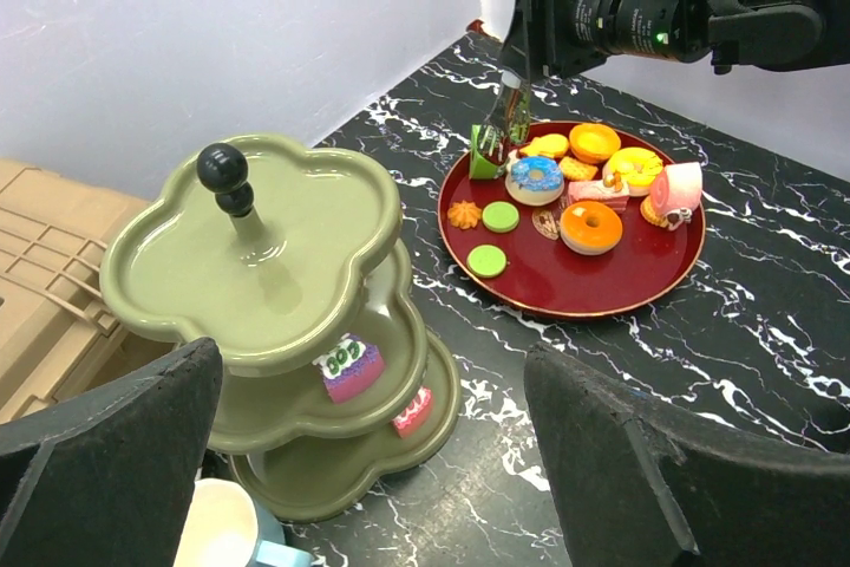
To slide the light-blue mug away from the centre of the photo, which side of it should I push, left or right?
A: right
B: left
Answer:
A
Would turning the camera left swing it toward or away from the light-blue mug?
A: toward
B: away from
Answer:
A
